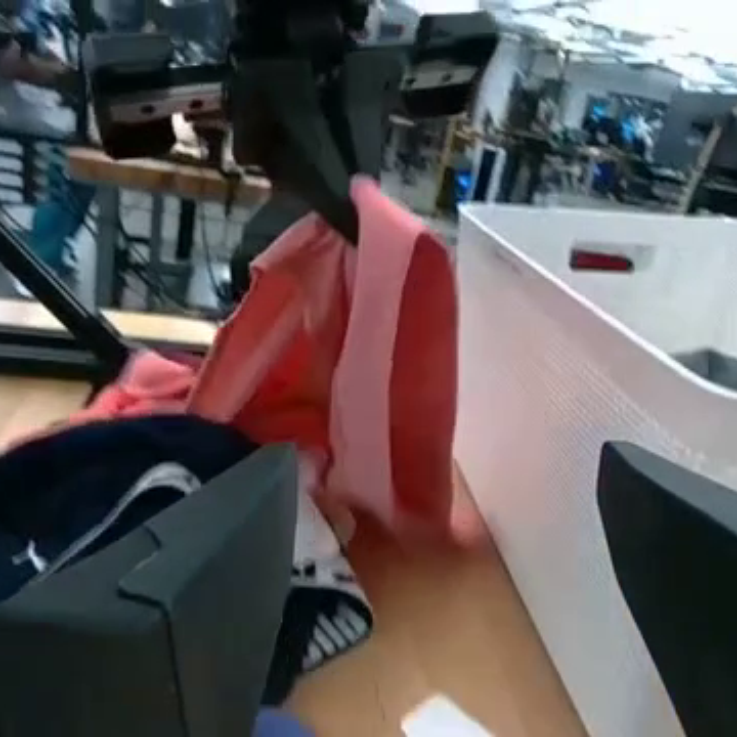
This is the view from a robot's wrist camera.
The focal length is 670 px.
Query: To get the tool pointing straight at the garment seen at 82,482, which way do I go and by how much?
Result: 7 in left and 5 in down
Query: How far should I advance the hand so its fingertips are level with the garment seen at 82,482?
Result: 9 in
